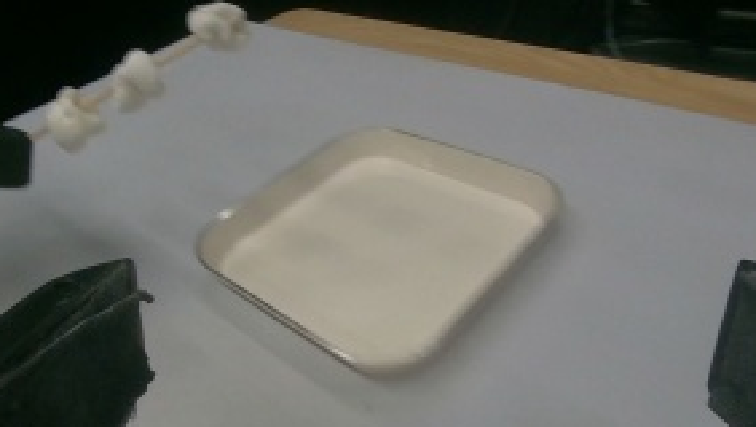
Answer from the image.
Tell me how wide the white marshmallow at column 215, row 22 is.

My estimate is 2.2 centimetres.

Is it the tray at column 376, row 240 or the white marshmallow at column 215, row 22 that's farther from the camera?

The tray is more distant.

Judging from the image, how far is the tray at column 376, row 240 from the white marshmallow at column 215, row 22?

It's about 13.4 centimetres.

